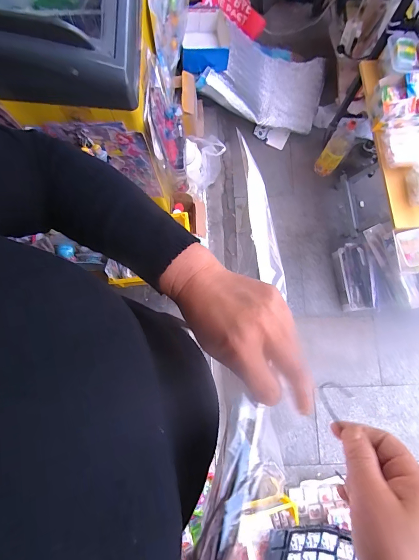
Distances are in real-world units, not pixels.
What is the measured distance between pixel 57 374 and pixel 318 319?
1246 millimetres

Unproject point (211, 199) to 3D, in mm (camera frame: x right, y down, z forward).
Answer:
(7, -362, 1383)

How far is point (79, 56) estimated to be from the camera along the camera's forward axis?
0.55 metres

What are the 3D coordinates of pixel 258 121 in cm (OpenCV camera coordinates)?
(23.3, -74.9, 144.6)

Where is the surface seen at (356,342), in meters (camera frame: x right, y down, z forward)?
(0.649, 0.274, 1.347)

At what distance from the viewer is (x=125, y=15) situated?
665 millimetres

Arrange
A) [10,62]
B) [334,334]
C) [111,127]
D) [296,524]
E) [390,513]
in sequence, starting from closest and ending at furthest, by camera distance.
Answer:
[390,513] → [10,62] → [111,127] → [296,524] → [334,334]

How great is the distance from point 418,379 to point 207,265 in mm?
1380

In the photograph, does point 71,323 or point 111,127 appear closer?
point 71,323

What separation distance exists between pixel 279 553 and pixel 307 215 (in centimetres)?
131.0

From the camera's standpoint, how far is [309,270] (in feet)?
4.51

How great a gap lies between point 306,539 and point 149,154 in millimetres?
1317

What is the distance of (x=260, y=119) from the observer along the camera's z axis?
1439 mm

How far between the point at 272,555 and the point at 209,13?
2091 millimetres

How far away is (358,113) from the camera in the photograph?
4.260 feet

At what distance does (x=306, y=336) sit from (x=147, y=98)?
3.774 feet

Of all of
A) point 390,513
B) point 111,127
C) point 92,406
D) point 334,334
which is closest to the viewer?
point 390,513

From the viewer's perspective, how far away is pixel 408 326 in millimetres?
1256

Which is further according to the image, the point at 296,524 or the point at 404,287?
the point at 404,287

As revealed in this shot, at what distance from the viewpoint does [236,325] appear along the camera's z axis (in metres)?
0.23

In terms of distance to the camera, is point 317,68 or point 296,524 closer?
point 296,524

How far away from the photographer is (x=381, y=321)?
1309 millimetres

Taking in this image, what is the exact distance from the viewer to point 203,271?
0.26 metres
